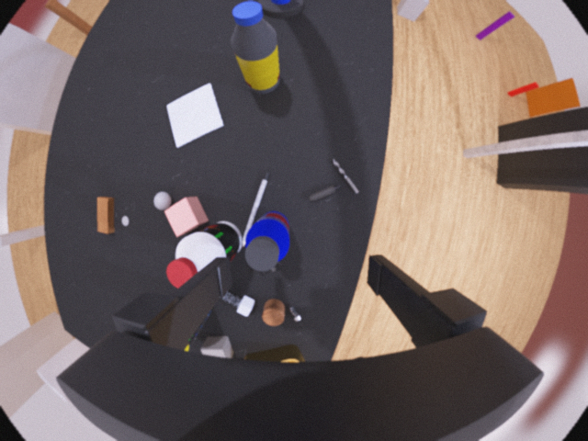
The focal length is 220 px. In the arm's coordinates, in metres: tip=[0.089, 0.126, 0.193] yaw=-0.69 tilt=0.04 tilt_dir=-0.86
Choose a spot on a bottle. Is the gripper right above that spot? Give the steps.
Bottle: at (265, 246)
Going straight down, the gripper lands at: (293, 228)
Gap right in the picture: about -0.029 m
Gap up in the picture: about 0.011 m (as if seen from straight overhead; perspective puts the point's pixel below the landing spot)
Picture right, in the arm's axes = (cos(yaw), sin(yaw)) = (cos(-0.69), sin(-0.69)) = (0.771, -0.637)
Picture up, in the arm's axes = (-sin(yaw), cos(yaw)) = (0.637, 0.771)
Move = gap right * picture right + gap up * picture up = -0.029 * (0.771, -0.637) + 0.011 * (0.637, 0.771) = (-0.015, 0.027) m
New position = tip + move = (0.089, 0.126) + (-0.015, 0.027) = (0.074, 0.153) m
Distance to move = sqrt((-0.015)^2 + 0.027^2) = 0.031 m
Lined up (within 0.02 m)? 0.031 >= 0.02, so no
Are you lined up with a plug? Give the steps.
Plug: at (323, 193)
Going straight down, the gripper lands at: (293, 228)
Gap right in the picture: about 0.046 m
Gap up in the picture: about 0.055 m
Picture right, in the arm's axes = (cos(yaw), sin(yaw)) = (cos(-0.69), sin(-0.69)) = (0.771, -0.637)
Picture up, in the arm's axes = (-sin(yaw), cos(yaw)) = (0.637, 0.771)
Move = gap right * picture right + gap up * picture up = 0.046 * (0.771, -0.637) + 0.055 * (0.637, 0.771) = (0.071, 0.013) m
New position = tip + move = (0.089, 0.126) + (0.071, 0.013) = (0.160, 0.139) m
Distance to move = sqrt(0.071^2 + 0.013^2) = 0.072 m
Lined up (within 0.02 m)? 0.072 >= 0.02, so no
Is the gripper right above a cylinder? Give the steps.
Cylinder: at (273, 312)
Going straight down, the gripper lands at: (293, 228)
Gap right in the picture: about -0.036 m
Gap up in the picture: about -0.132 m
Picture right, in the arm's axes = (cos(yaw), sin(yaw)) = (cos(-0.69), sin(-0.69)) = (0.771, -0.637)
Picture up, in the arm's axes = (-sin(yaw), cos(yaw)) = (0.637, 0.771)
Move = gap right * picture right + gap up * picture up = -0.036 * (0.771, -0.637) + (-0.132) * (0.637, 0.771) = (-0.112, -0.079) m
New position = tip + move = (0.089, 0.126) + (-0.112, -0.079) = (-0.023, 0.047) m
Distance to move = sqrt((-0.112)^2 + (-0.079)^2) = 0.137 m
Lined up (within 0.02 m)? 0.137 >= 0.02, so no
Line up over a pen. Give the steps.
Pen: at (255, 205)
Going straight down, the gripper lands at: (293, 228)
Gap right in the picture: about -0.058 m
Gap up in the picture: about 0.039 m
Picture right, in the arm's axes = (cos(yaw), sin(yaw)) = (cos(-0.69), sin(-0.69)) = (0.771, -0.637)
Picture up, in the arm's axes = (-sin(yaw), cos(yaw)) = (0.637, 0.771)
Move = gap right * picture right + gap up * picture up = -0.058 * (0.771, -0.637) + 0.039 * (0.637, 0.771) = (-0.020, 0.067) m
New position = tip + move = (0.089, 0.126) + (-0.020, 0.067) = (0.069, 0.193) m
Distance to move = sqrt((-0.020)^2 + 0.067^2) = 0.070 m
Lined up before moving (within 0.02 m)? 0.070 >= 0.02, so no
